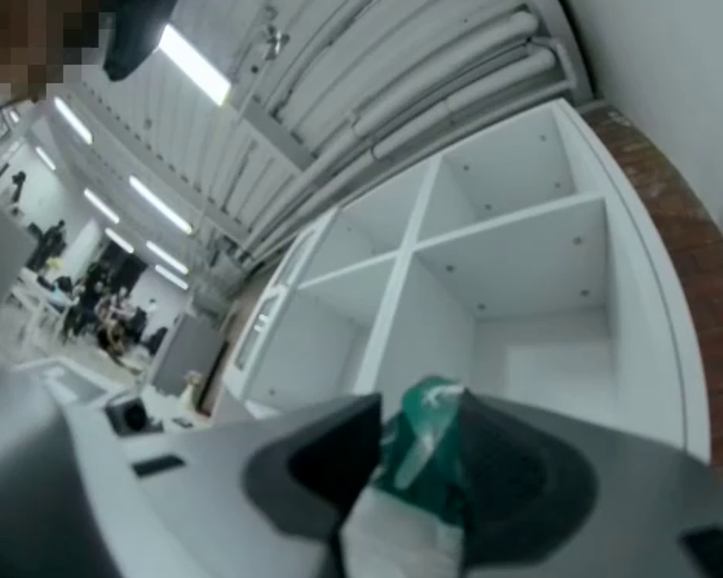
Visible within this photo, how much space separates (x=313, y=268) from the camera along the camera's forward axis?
696mm

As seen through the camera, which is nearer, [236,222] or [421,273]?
[421,273]

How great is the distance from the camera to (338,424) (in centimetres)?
7.4

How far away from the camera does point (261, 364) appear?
56.3 cm

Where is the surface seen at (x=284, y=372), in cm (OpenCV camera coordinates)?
(-20.5, 21.4, 59.4)

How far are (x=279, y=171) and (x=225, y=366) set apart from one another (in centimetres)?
194.3

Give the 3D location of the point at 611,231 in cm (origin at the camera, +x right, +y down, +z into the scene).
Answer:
(24.9, -5.9, 14.7)

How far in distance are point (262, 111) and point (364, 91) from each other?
0.85 metres

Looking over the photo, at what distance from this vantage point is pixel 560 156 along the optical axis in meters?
0.33

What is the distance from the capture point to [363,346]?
0.69 m

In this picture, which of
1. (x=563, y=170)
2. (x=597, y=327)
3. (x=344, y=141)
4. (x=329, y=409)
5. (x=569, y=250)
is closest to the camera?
(x=329, y=409)

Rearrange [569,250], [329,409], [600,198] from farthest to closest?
[569,250] > [600,198] > [329,409]

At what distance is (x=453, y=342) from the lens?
0.37 metres

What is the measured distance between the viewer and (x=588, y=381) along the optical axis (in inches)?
9.16

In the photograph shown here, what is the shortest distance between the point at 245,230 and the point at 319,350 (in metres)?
3.23

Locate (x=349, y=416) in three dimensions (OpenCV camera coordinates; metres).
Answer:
(-0.006, 0.047, 0.080)

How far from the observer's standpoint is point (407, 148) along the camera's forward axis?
1125 mm

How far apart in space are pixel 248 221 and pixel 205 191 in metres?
0.71

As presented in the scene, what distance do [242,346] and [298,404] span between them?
286 millimetres

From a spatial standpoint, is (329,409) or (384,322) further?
(384,322)

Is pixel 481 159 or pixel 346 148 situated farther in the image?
pixel 346 148

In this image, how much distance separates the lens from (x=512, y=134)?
1.158 feet

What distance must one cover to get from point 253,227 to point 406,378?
3435 millimetres
